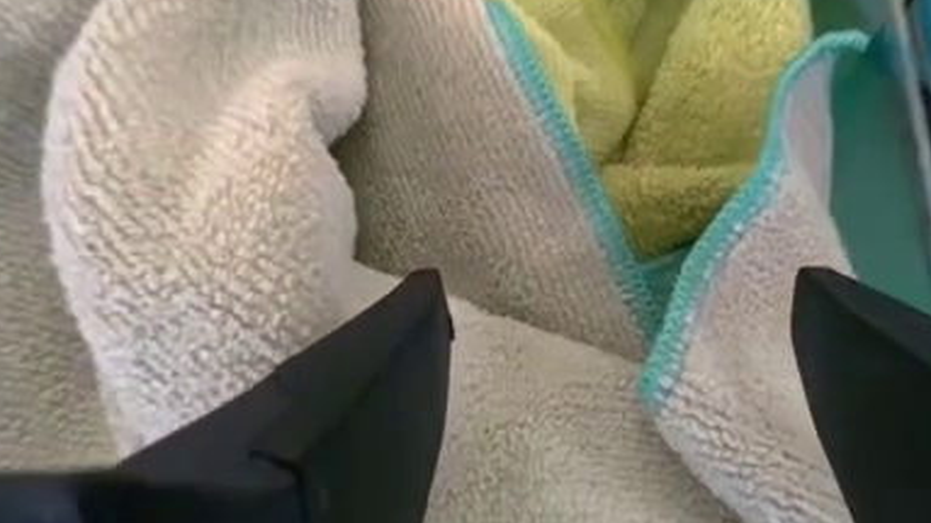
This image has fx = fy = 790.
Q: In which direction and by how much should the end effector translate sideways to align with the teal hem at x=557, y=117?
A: Left 0.7 cm
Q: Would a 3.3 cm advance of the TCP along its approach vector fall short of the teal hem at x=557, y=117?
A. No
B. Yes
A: B. Yes
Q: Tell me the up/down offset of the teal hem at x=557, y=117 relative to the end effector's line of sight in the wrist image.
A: Up 1.2 cm
